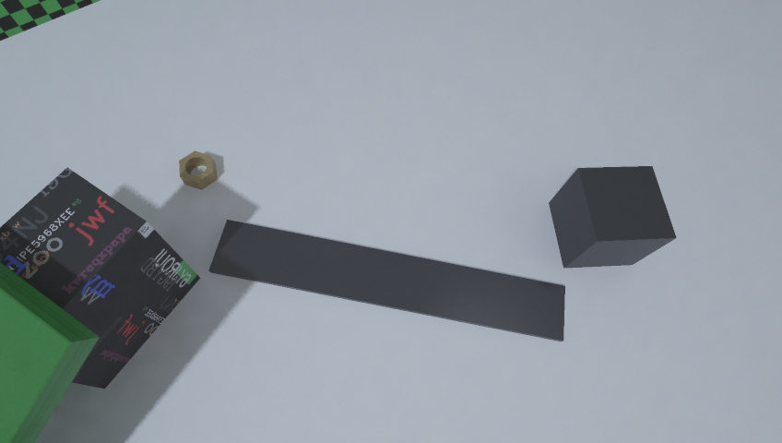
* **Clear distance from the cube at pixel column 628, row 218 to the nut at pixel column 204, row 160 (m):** 0.210
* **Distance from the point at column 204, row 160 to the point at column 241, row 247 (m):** 0.061
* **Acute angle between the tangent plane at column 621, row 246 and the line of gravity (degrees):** 0
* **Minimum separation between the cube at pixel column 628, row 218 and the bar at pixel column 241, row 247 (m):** 0.012
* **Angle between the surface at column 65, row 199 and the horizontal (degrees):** 0
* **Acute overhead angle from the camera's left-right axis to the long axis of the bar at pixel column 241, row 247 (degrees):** 10
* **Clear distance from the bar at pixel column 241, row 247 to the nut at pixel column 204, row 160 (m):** 0.028
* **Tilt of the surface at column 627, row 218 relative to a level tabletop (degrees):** 0
